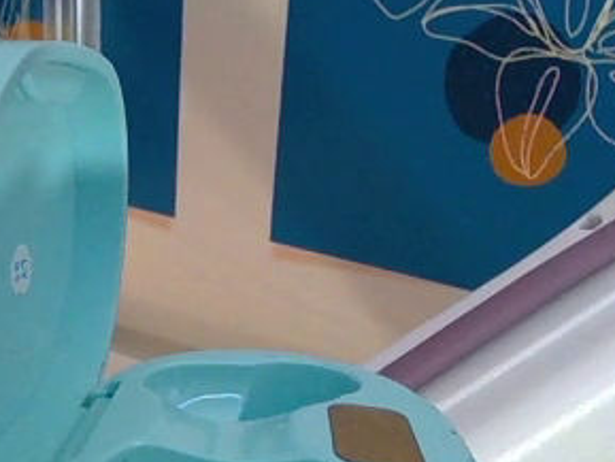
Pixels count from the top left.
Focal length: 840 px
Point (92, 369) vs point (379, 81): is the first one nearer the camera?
yep
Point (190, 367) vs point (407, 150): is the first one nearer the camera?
yep
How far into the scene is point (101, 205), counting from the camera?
about 9.6 cm
